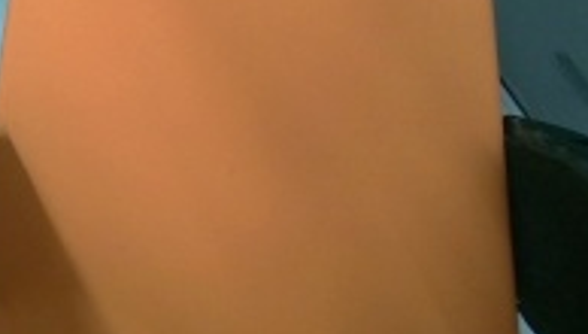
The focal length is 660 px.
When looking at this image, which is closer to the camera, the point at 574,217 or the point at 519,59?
the point at 574,217

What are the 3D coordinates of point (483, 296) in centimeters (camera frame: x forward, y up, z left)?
(8.8, -1.5, -2.2)

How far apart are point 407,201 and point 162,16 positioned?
0.129 ft

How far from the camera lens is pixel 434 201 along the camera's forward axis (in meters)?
0.089

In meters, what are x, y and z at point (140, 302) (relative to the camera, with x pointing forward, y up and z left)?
(0.081, -0.017, 0.019)

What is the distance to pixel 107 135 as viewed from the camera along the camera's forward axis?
3.23 inches

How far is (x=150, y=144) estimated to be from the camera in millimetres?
83

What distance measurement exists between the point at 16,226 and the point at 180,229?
20 millimetres

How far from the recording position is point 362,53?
0.291 ft

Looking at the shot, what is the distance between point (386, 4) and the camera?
9.0 centimetres

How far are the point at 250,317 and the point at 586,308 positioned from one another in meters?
0.037

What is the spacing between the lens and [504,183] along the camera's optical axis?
3.60 inches

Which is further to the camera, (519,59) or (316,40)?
(519,59)

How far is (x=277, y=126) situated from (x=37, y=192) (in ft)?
0.104

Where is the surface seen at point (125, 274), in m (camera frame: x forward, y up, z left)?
(0.081, -0.013, 0.021)

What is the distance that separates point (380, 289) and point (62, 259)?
39mm

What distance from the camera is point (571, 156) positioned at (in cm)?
8.3

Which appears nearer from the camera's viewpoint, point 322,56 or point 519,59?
point 322,56

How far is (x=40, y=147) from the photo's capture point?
0.080 m

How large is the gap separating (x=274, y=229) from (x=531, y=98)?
129 mm

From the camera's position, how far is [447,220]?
89 millimetres
